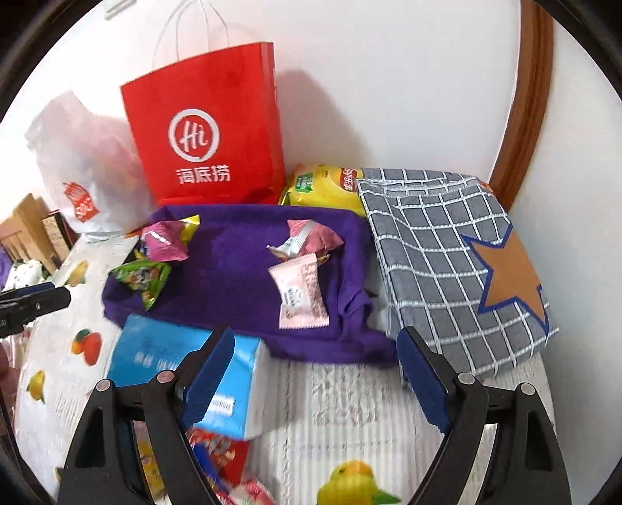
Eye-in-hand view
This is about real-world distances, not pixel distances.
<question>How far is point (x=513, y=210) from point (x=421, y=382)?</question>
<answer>0.536m</answer>
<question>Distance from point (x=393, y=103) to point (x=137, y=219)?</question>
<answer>0.511m</answer>
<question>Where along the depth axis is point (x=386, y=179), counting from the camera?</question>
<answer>0.362m</answer>
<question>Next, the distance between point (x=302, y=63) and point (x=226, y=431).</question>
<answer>0.476m</answer>
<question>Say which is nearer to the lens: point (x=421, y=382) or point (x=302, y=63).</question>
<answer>point (x=421, y=382)</answer>
